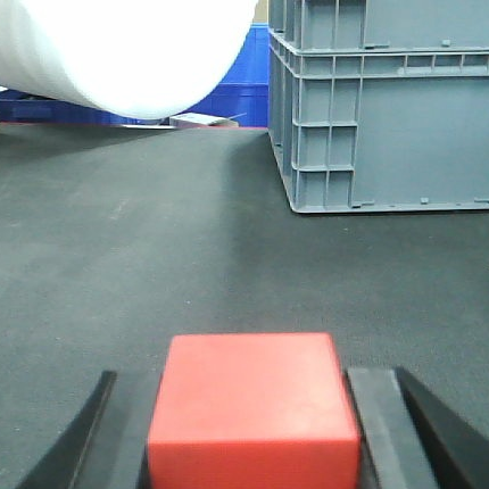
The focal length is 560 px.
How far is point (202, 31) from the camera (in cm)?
128.2
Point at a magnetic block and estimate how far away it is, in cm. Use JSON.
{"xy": [255, 438], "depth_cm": 8.7}
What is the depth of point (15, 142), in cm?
128.7
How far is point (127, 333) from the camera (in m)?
0.572
